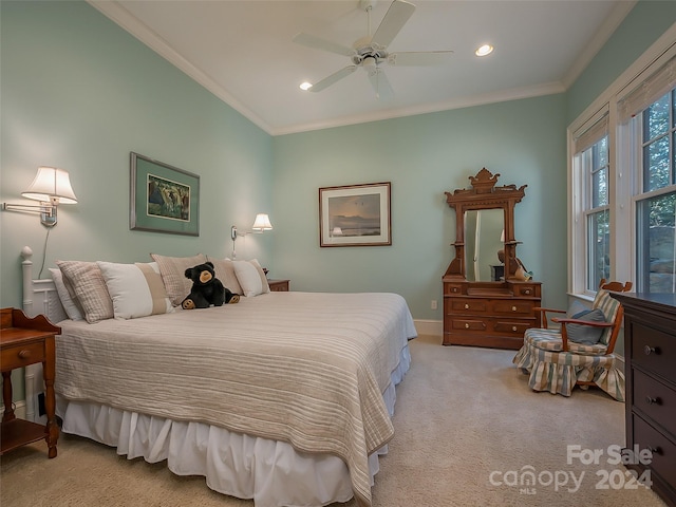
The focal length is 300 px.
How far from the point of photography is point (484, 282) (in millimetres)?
3756

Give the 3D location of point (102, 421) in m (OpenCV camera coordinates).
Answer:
(-1.31, 0.94, 1.68)

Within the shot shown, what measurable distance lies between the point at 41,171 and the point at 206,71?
2.06 metres

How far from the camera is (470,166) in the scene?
3.96 meters

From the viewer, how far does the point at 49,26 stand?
204 centimetres

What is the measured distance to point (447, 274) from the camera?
155 inches

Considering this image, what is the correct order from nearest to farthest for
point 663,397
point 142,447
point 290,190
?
point 663,397
point 142,447
point 290,190

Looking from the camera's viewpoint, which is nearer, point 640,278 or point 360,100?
point 640,278

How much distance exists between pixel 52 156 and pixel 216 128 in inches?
69.9

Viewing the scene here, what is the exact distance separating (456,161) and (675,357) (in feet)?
10.7

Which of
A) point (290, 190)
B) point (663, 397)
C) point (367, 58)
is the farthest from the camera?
point (290, 190)

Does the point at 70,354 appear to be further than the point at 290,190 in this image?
No

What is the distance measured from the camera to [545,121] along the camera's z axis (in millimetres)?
3682

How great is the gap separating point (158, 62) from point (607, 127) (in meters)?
4.19

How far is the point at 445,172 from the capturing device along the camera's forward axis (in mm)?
4051

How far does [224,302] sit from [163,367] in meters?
1.15

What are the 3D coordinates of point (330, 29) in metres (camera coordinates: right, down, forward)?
(-0.07, -1.96, 2.64)

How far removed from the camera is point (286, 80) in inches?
135

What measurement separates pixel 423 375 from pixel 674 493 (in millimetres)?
1635

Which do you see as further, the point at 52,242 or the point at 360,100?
the point at 360,100

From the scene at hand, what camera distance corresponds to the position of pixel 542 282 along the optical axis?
3.68 metres

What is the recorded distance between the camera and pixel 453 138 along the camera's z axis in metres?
4.01

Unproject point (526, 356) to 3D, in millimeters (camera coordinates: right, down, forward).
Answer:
(1622, 886, 2604)
